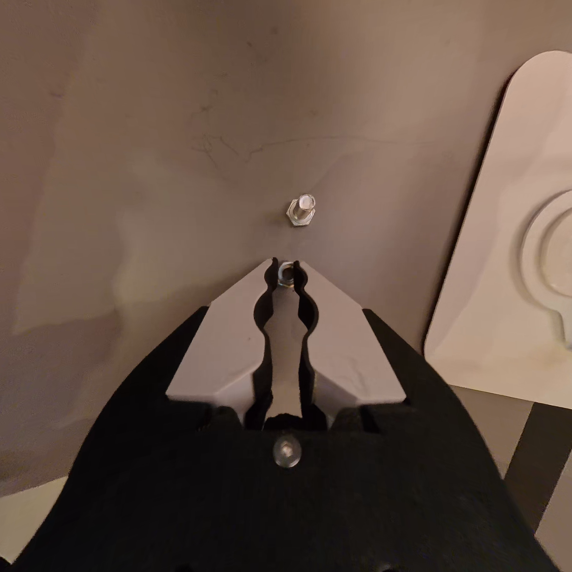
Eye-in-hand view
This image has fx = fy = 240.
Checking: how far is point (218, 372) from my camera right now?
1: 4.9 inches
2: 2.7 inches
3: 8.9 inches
2
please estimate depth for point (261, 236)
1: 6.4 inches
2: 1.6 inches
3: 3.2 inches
1
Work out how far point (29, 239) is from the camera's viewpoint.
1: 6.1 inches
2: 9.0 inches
1
